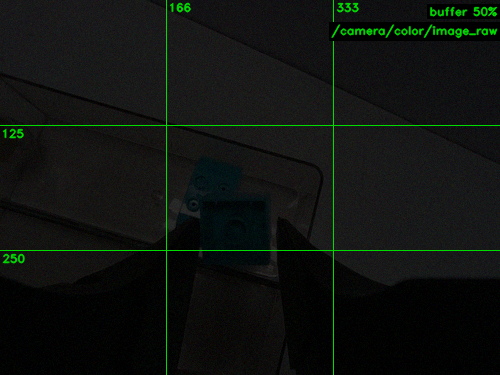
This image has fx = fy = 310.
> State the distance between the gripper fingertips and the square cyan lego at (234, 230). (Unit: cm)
1.3 cm
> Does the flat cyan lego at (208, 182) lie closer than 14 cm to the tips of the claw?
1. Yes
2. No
1. Yes
